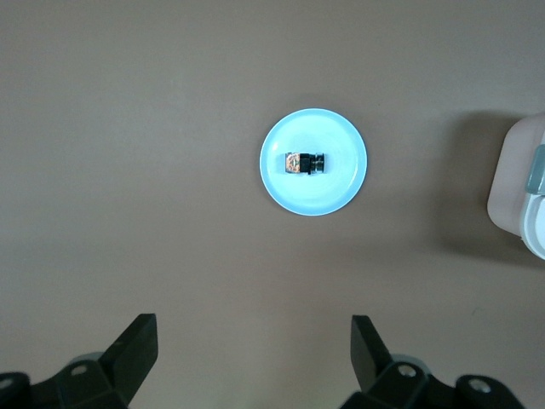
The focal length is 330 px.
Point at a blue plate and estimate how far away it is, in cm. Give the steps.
Position in the image: (312, 131)
Edge pixels: (313, 108), (313, 215)
Size in the image = 215 − 108 = 107 px
True size ≈ 18.6 cm
Depth = focal length × true size / size in the image = 330 × 18.6 / 107 = 57.4 cm
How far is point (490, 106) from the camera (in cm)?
56.1
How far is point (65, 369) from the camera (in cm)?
10.5
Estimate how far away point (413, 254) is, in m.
0.606
